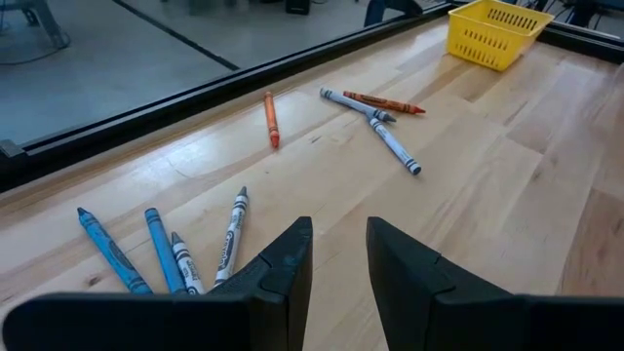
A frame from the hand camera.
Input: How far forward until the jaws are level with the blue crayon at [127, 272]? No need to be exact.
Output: about 0.05 m
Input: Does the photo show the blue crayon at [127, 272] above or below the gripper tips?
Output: below
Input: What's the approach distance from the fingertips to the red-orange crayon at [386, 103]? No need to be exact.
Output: about 0.26 m
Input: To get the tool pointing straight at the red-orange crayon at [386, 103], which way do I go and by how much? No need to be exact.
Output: right by 0.07 m, up by 0.01 m
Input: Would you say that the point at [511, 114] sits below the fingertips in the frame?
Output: no
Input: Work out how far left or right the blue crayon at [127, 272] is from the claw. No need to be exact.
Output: left by 0.12 m
